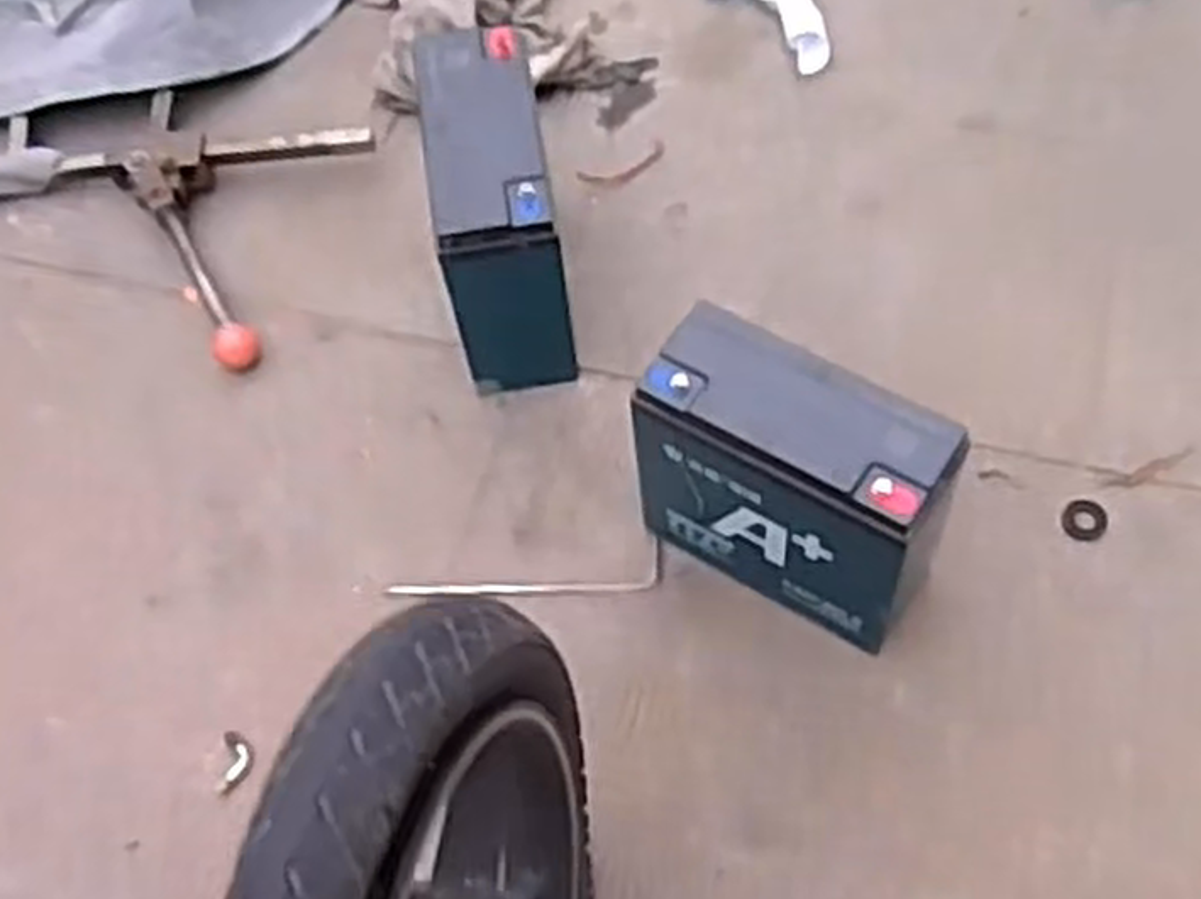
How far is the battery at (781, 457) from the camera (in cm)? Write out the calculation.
Opposite edges: (631, 395), (934, 546)
Real span ≈ 20.5 cm
Span in pixels = √((934 - 631)² + (546 - 395)²) = 339 px
Focal length ≈ 1340 px
Distance = focal length · real span / span in pixels = 1340 · 20.5 / 339 = 81.0 cm
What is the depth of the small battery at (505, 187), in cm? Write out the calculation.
Opposite edges: (461, 30), (521, 390)
Real span ≈ 25.0 cm
Span in pixels = √((521 - 461)² + (390 - 30)²) = 365 px
Distance = focal length · real span / span in pixels = 1340 · 25.0 / 365 = 91.8 cm
